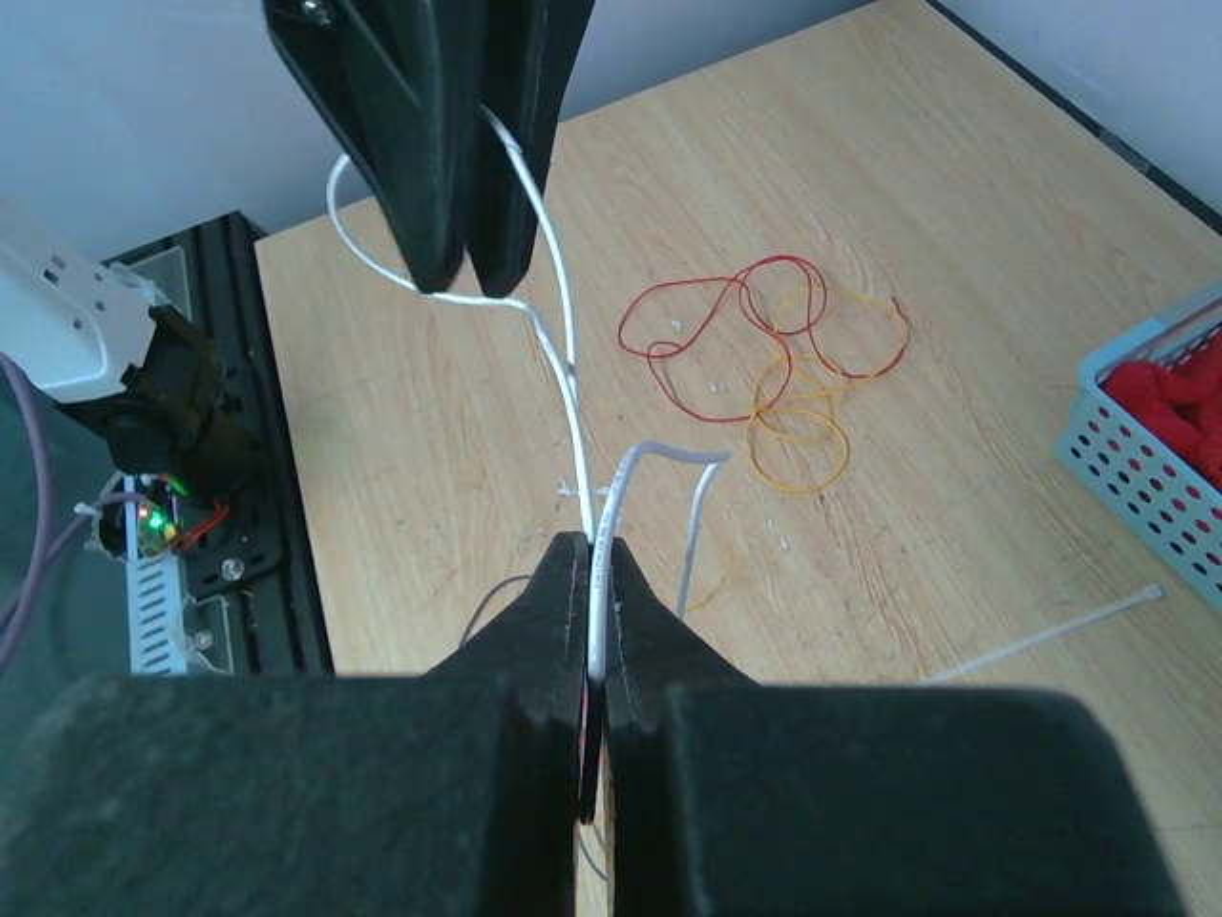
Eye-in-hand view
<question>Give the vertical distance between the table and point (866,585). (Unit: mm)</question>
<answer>Its height is 0 mm.</answer>
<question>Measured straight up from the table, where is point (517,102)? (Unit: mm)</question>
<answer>It's 357 mm up.</answer>
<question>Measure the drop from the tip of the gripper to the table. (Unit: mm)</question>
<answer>The tips are 316 mm up.</answer>
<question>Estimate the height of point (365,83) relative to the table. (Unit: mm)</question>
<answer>It's 367 mm up.</answer>
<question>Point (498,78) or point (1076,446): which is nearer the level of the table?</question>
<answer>Point (1076,446) is lower.</answer>
